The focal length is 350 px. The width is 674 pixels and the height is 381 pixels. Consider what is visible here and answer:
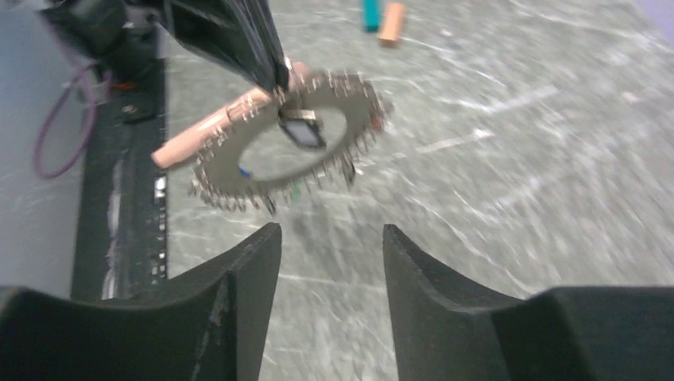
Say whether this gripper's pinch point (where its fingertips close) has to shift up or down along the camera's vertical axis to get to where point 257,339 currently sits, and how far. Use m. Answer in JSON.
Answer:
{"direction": "down", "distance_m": 0.029}

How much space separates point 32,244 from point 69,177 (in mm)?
98

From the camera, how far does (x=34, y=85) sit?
21.99 inches

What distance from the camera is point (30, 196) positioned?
0.475 meters

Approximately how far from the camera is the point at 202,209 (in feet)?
1.450

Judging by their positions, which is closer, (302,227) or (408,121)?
(302,227)

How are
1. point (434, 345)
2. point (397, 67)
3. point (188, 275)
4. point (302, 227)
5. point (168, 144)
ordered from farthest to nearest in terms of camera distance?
1. point (397, 67)
2. point (168, 144)
3. point (302, 227)
4. point (188, 275)
5. point (434, 345)

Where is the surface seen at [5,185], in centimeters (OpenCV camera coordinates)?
(-48.1, -0.5, 48.7)

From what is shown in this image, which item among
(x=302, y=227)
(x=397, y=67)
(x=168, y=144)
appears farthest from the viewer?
(x=397, y=67)

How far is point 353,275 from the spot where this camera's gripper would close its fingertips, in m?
0.253

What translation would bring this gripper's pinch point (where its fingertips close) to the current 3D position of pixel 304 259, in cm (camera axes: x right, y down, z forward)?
(-4.0, 6.4, 25.3)

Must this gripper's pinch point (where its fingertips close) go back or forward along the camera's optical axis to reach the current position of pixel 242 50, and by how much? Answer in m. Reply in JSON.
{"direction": "forward", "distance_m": 0.038}

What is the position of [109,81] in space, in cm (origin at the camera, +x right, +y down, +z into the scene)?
(-36.3, -16.7, 52.9)

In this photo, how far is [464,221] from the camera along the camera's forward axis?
39.9 centimetres

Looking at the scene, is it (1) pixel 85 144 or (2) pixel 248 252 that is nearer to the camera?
(2) pixel 248 252

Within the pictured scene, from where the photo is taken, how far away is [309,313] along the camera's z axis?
37.8cm

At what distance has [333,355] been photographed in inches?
14.14

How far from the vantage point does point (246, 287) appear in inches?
3.75

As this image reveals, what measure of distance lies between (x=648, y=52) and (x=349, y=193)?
44.7 centimetres

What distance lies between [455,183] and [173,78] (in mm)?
451

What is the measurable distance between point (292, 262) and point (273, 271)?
280 millimetres

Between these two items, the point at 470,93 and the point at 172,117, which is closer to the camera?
the point at 470,93

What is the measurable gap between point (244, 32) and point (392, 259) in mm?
139

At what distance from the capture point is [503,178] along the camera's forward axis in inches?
16.29

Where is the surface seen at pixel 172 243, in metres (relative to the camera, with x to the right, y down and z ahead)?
(-0.213, 0.068, 0.428)

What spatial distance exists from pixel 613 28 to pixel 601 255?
0.335 metres

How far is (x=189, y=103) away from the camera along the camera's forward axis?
51.3 centimetres
